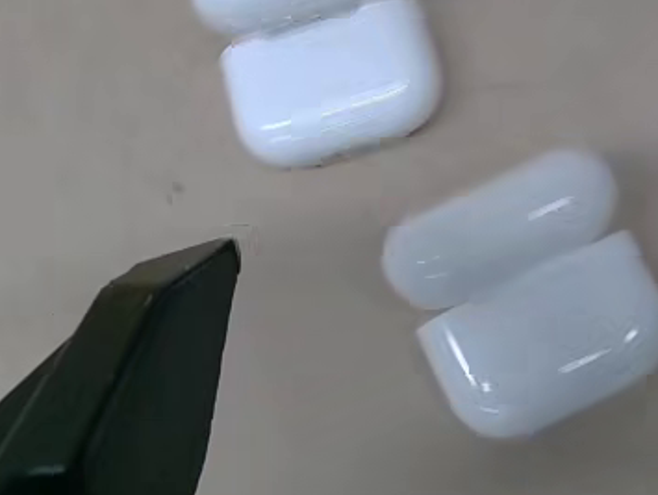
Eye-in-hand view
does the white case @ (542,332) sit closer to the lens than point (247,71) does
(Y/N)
Y

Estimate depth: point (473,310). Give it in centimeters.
Point (473,310) sits about 12.9 cm away.

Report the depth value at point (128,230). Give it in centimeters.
I'd estimate 16.4 cm.

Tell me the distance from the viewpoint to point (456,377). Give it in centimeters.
The camera is 12.8 cm from point (456,377).

